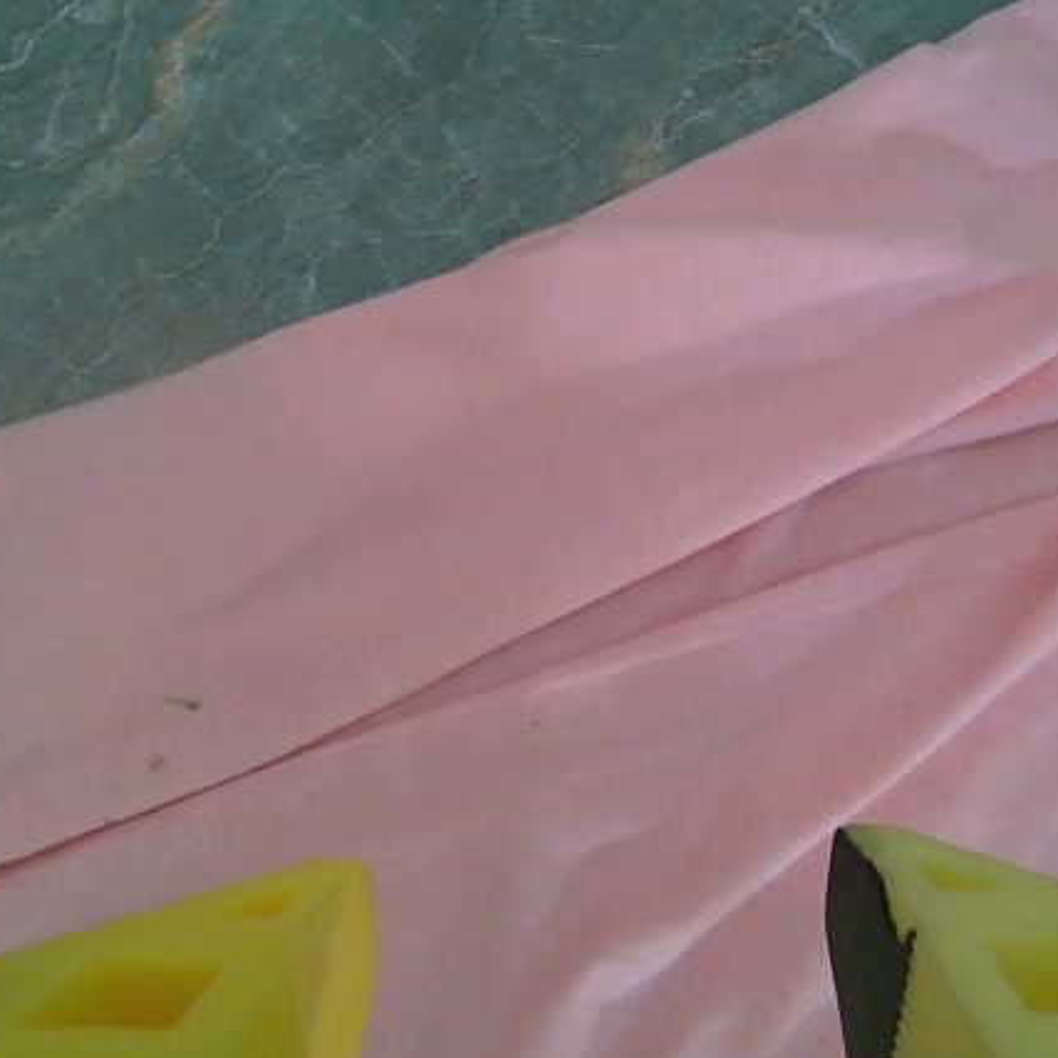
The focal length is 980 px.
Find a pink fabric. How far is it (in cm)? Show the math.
Position in the image: (915, 467)
Edges: (507, 249), (841, 1050)
Span in pixels = √((841 − 507)² + (1050 − 249)²) = 868 px
Physical span ≈ 17.6 cm
Depth = focal length × physical span ÷ span in pixels = 980 × 17.6 ÷ 868 = 19.9 cm
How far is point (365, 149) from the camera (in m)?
0.226
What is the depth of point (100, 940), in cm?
7.2
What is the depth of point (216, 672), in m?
0.196
